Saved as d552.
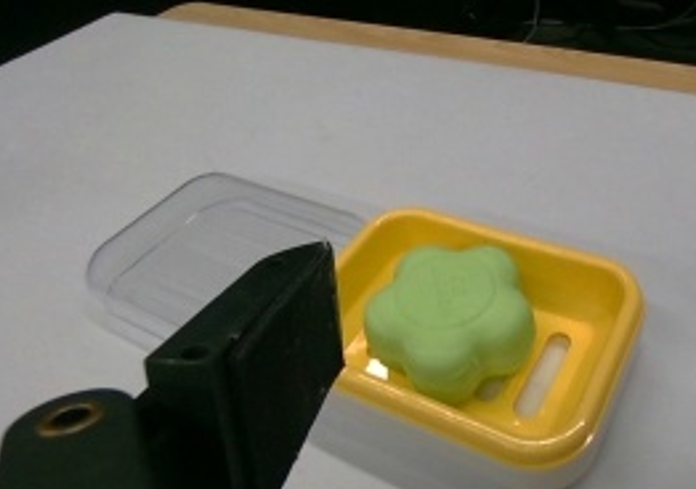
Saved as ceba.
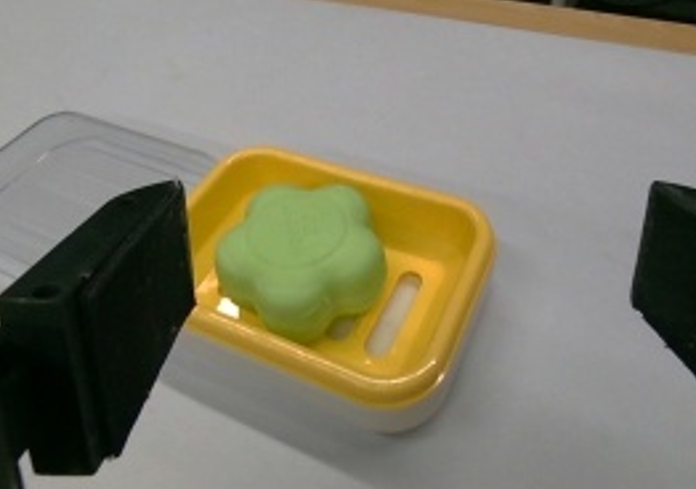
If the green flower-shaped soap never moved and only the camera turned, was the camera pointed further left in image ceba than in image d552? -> no
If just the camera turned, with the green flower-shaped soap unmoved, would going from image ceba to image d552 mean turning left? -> yes
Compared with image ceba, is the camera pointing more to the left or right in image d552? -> left
